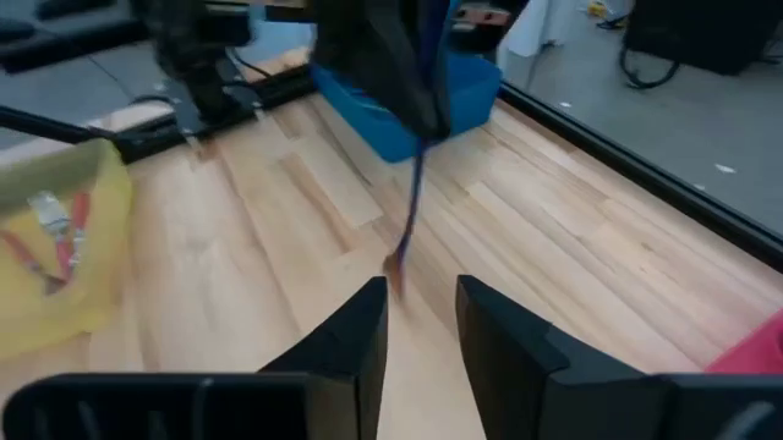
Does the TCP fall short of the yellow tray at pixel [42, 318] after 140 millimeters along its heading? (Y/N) Y.
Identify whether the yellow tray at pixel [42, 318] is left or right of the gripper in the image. It's left for the yellow tray at pixel [42, 318].
